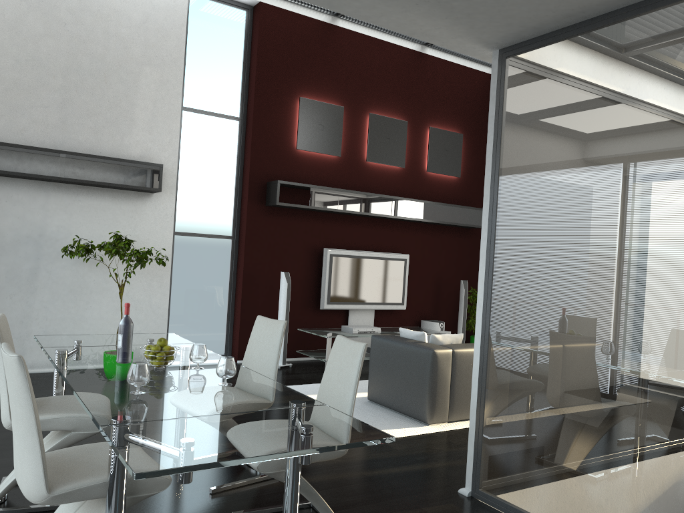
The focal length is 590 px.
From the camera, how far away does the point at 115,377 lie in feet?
9.41

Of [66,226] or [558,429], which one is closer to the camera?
[558,429]

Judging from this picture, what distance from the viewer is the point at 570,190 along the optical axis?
3.11 meters

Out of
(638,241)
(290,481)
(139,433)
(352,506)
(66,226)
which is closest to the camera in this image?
(139,433)

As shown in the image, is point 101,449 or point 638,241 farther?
point 638,241

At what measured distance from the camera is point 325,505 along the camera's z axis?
2.94m

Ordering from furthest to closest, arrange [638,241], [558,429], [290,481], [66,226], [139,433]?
[66,226]
[558,429]
[638,241]
[290,481]
[139,433]

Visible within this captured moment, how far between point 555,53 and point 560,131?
445 millimetres

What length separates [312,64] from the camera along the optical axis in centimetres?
779

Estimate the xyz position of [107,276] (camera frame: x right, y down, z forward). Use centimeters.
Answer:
(-256, 22, 649)

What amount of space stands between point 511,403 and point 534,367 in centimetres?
27

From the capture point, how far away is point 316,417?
2392mm

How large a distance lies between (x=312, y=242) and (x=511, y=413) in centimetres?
485

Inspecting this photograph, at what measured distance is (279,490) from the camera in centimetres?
347

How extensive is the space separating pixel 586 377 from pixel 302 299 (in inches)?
203

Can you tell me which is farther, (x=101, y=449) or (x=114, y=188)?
(x=114, y=188)

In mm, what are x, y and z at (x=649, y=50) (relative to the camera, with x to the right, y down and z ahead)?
(1447, -970, 2787)

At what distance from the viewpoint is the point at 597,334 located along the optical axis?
9.63ft

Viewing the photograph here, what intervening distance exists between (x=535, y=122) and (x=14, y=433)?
2944mm

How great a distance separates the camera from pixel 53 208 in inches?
243

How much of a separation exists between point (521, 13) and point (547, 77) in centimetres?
41

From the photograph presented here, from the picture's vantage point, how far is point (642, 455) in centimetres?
271

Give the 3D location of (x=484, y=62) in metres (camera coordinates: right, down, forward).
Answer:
(2.25, -3.06, 9.35)
